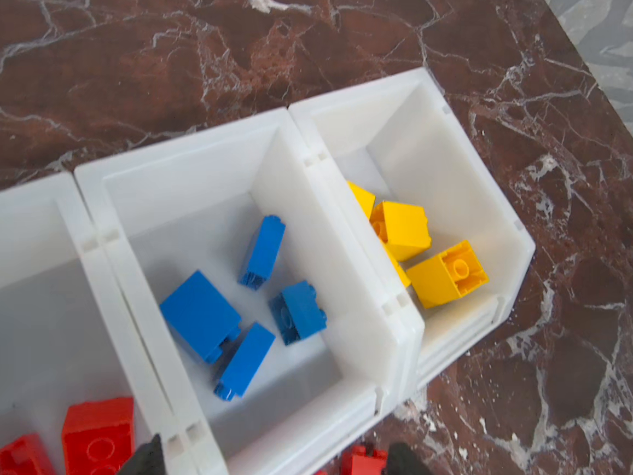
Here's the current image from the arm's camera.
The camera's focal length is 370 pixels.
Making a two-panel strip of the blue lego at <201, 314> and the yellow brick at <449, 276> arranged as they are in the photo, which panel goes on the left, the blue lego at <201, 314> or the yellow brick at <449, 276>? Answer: The blue lego.
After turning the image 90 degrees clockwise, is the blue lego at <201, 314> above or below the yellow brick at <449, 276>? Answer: Above.
